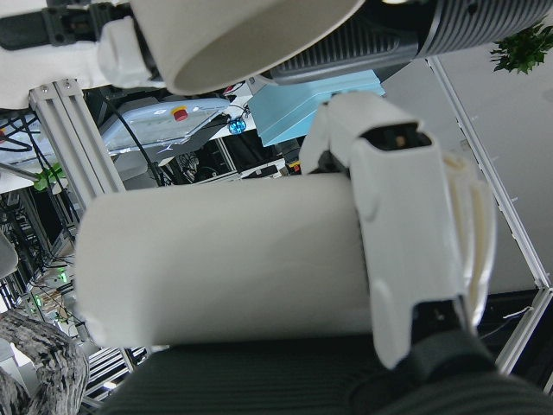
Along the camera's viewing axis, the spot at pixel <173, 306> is 118mm out.
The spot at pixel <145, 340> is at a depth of 128mm.
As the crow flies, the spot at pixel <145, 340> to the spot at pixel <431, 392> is 88mm.
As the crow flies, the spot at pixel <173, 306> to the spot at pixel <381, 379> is 61mm.
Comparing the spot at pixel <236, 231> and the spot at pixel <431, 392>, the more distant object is the spot at pixel <236, 231>.
